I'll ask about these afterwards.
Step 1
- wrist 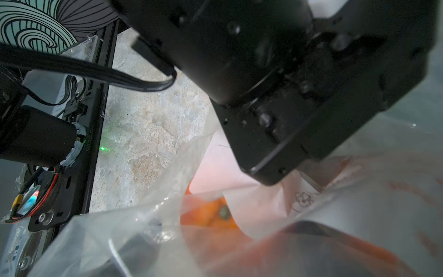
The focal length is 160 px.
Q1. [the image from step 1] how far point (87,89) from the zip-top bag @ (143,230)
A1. Estimated: 31.4 centimeters.

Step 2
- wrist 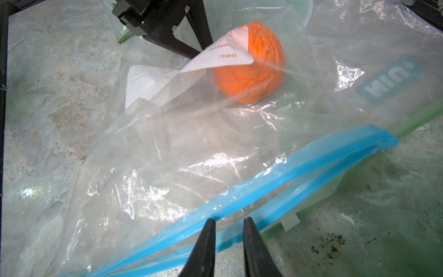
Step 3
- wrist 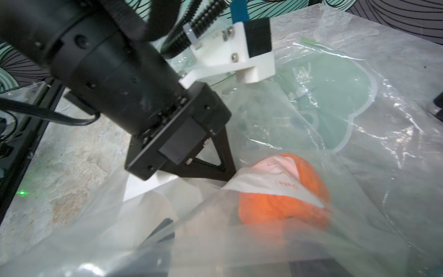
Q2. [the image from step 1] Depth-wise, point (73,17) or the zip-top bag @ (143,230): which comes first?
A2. The nearer one is the zip-top bag @ (143,230).

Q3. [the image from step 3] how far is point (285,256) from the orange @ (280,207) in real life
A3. I get 3.3 centimeters.

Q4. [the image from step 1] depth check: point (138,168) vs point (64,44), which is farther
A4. Point (64,44) is more distant.

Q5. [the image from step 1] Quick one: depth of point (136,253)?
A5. 7.0 centimeters or so.

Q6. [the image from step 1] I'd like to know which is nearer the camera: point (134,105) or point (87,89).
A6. Point (134,105) is closest.

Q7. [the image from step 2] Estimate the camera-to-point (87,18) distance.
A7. It's about 28.2 centimeters away.

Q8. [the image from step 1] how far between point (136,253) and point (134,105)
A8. ~21.7 centimeters

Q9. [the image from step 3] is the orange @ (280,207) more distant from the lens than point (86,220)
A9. No

